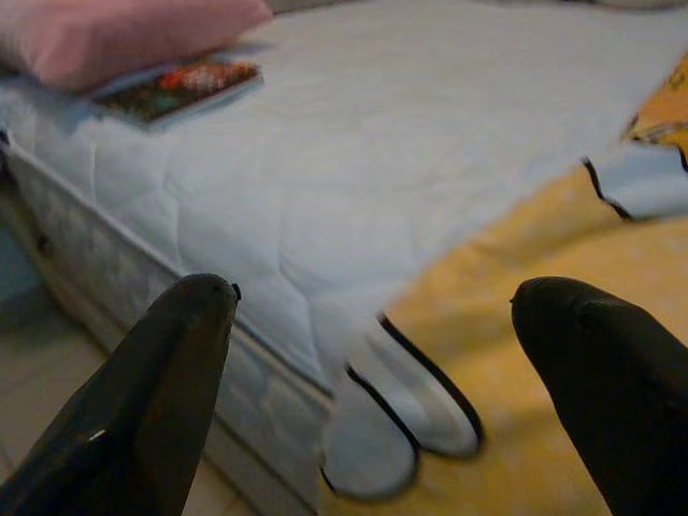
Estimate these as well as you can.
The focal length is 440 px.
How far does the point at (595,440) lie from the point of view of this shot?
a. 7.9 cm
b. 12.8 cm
a.
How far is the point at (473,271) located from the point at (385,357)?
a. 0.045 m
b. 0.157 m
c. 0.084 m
c.
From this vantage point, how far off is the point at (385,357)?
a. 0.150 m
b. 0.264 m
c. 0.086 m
b.
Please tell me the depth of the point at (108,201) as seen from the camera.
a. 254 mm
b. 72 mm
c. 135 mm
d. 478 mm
d.
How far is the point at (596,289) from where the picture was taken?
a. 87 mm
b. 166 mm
a.
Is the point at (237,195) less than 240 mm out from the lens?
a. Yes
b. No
b.
